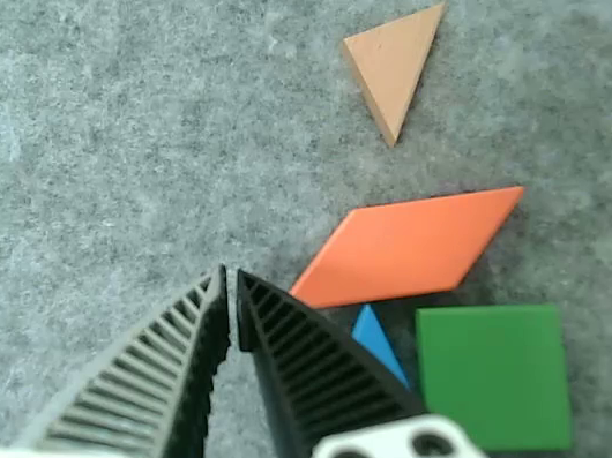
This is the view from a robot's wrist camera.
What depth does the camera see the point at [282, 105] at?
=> 158 millimeters
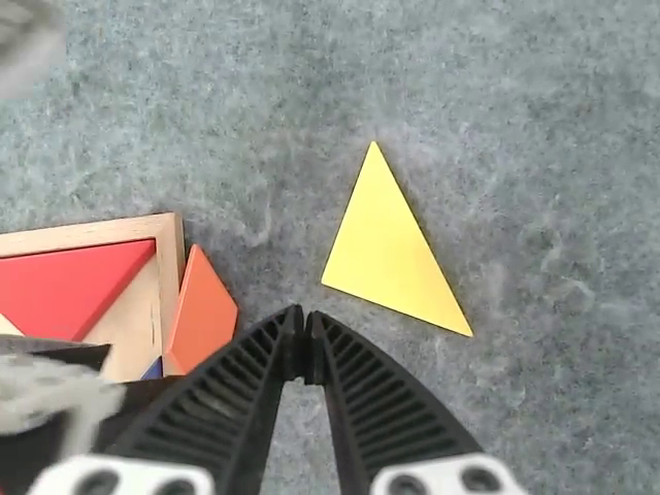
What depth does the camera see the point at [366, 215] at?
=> 210 millimeters
